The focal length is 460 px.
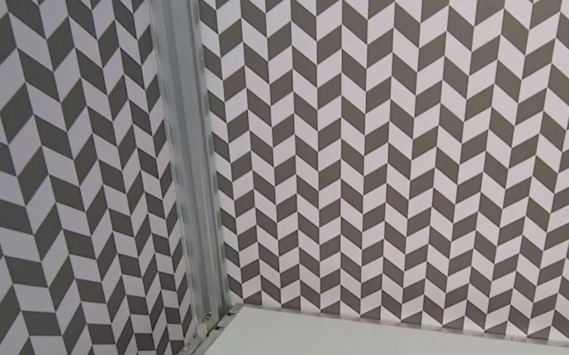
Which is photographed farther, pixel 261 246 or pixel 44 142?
pixel 261 246

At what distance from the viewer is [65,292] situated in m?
0.40

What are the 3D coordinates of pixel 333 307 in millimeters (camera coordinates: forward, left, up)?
(544, -63, -150)

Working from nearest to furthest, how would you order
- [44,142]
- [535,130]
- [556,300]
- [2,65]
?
[2,65], [44,142], [535,130], [556,300]

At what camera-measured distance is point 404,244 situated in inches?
19.49

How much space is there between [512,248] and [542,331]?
0.10 meters

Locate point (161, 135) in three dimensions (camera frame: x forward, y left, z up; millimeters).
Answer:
(518, 115, 33)

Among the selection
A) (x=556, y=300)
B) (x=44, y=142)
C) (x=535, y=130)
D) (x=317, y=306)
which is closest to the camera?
(x=44, y=142)

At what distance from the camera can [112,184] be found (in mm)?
451

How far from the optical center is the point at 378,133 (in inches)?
18.77

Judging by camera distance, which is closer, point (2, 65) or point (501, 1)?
point (2, 65)

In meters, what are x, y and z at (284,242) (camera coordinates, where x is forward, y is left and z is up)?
(0.546, -0.006, -0.075)

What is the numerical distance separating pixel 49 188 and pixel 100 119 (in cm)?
7.6

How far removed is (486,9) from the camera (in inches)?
16.32

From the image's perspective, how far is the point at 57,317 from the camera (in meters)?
0.39

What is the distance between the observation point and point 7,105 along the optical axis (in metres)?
0.36

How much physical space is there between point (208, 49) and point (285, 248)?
211 millimetres

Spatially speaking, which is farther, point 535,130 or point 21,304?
point 535,130

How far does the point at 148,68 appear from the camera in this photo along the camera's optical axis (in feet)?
1.63

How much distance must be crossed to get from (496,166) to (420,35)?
14.1 centimetres

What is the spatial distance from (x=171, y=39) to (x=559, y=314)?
481 mm

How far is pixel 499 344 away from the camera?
0.44m

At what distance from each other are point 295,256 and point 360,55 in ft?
0.73
